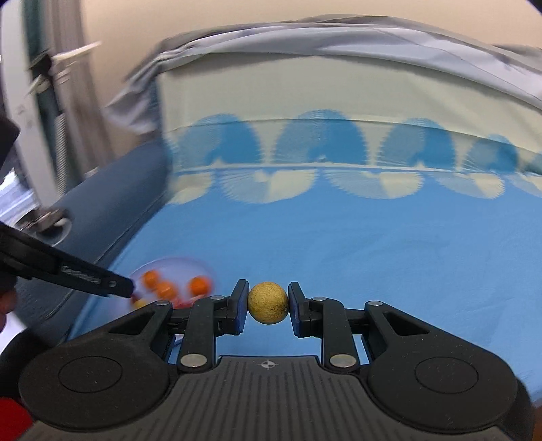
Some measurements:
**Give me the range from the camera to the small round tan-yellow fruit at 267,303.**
Approximately 123 mm

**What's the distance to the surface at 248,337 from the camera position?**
Approximately 323 mm

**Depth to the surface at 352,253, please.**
Approximately 433 mm

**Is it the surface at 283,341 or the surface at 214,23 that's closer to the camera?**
The surface at 283,341

